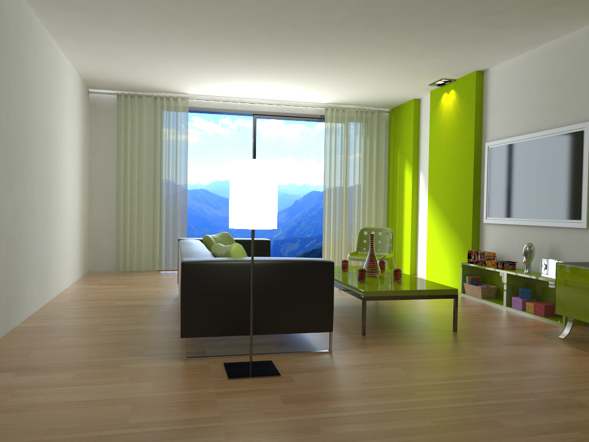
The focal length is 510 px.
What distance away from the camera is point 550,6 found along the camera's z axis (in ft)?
13.5

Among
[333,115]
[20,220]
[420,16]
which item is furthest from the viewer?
[333,115]

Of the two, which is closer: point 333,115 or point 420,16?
point 420,16

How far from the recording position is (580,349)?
3.65m

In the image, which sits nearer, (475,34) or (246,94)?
(475,34)

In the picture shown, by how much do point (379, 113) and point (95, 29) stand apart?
4.73 meters

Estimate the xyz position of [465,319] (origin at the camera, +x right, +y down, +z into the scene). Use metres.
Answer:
(1.53, 0.89, 4.58)

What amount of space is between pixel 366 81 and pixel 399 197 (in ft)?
6.99

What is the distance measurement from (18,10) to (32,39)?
0.42 meters

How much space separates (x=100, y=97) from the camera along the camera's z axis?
7.41 metres

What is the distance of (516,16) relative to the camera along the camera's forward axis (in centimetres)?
434

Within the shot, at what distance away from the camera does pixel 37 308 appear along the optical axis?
184 inches

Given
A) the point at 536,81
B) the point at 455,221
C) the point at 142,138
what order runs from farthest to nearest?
the point at 142,138 > the point at 455,221 > the point at 536,81

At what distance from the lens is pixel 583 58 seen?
4565mm

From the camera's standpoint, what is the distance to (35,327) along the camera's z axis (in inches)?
158

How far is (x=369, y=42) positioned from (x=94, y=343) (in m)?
3.72

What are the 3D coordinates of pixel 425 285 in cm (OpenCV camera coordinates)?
(109, 54, 425)

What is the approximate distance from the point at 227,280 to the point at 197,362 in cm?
54

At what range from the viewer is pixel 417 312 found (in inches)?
192

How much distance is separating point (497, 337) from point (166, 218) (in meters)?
5.10

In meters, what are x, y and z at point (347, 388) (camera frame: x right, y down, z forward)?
(0.29, 0.91, 2.77)

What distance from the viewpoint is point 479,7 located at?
4155 mm

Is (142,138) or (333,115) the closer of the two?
(142,138)
